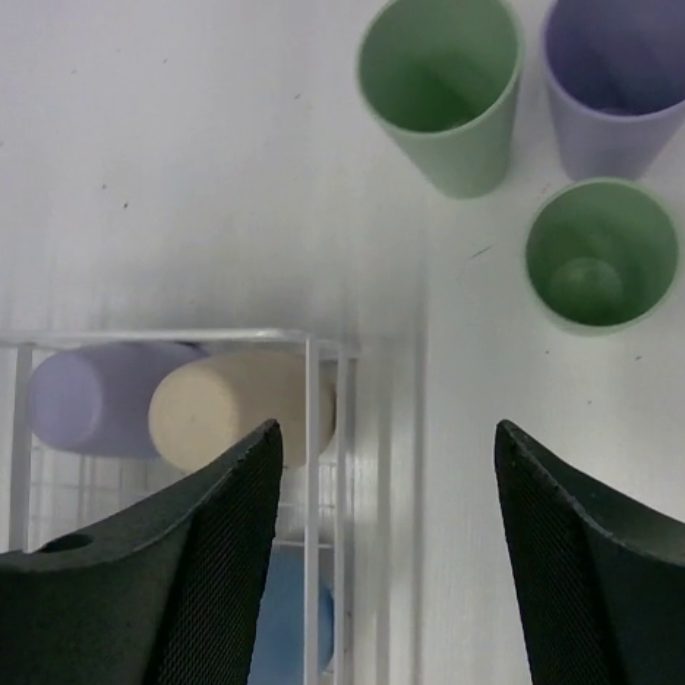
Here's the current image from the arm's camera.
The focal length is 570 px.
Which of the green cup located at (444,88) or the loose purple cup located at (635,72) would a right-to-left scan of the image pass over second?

the green cup

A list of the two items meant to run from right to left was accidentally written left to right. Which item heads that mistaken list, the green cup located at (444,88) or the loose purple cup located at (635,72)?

the green cup

